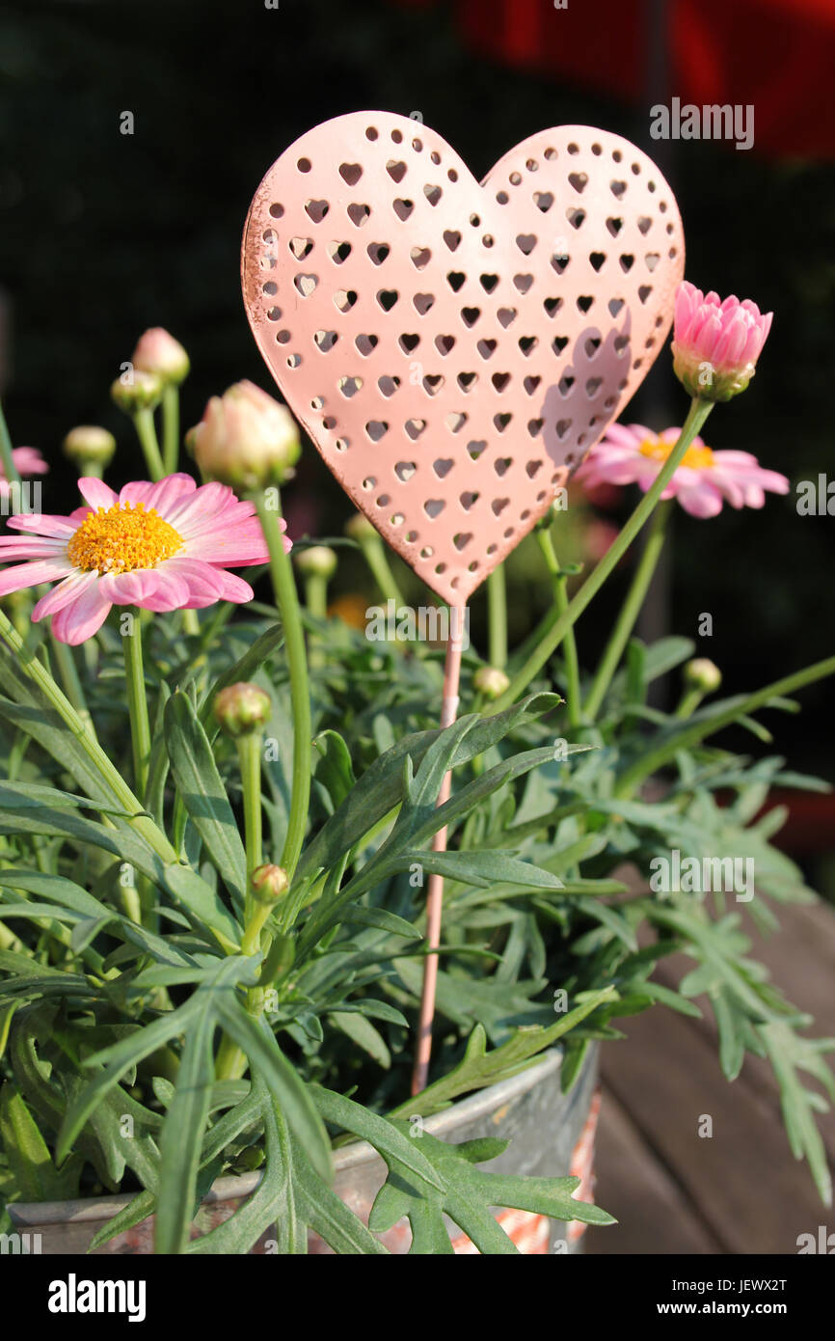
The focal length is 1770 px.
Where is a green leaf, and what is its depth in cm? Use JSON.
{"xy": [392, 779], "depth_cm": 31.4}
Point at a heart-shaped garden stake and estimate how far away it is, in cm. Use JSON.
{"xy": [457, 326], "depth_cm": 32.5}
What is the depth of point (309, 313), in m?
0.31
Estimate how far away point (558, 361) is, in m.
0.34
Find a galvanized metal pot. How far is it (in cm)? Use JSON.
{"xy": [363, 1171], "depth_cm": 31.7}
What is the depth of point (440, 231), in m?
0.32
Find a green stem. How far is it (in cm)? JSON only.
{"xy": [295, 683], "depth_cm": 28.3}
